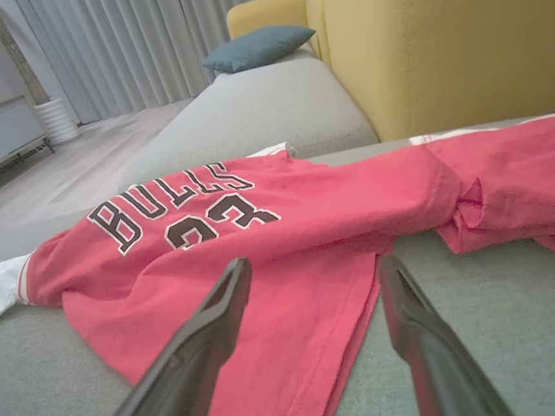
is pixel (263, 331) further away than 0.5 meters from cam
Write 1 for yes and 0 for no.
0
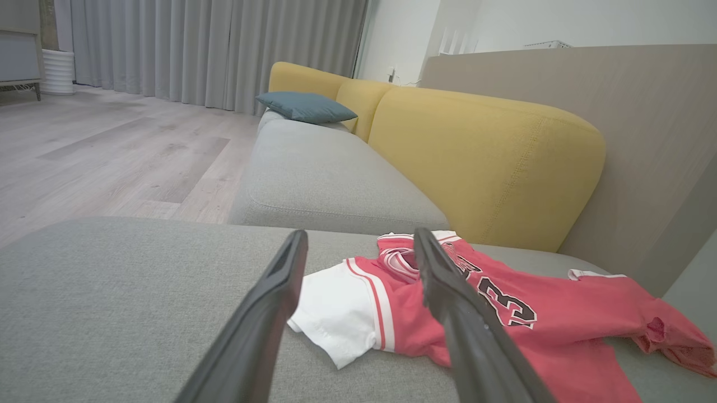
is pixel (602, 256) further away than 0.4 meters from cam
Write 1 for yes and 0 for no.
1
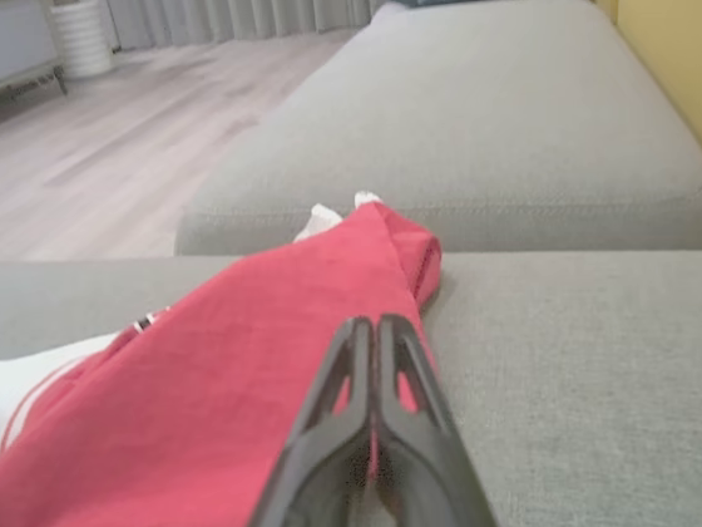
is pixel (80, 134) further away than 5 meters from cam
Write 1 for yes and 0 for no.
0
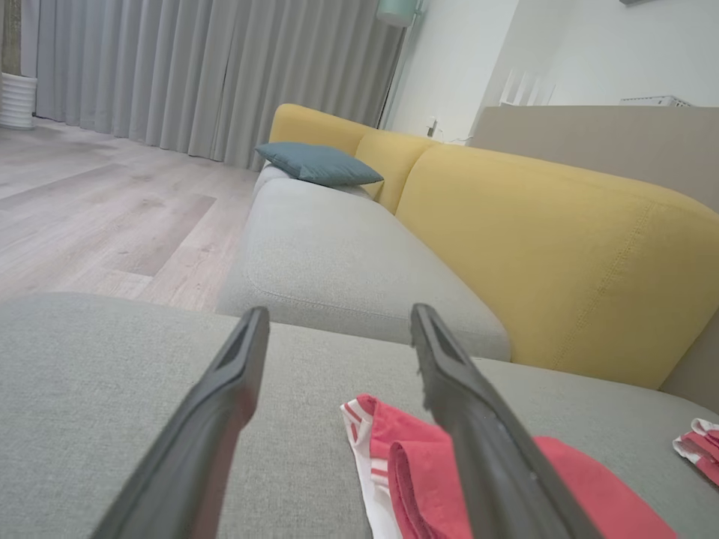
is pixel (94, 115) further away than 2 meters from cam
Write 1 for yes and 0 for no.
1
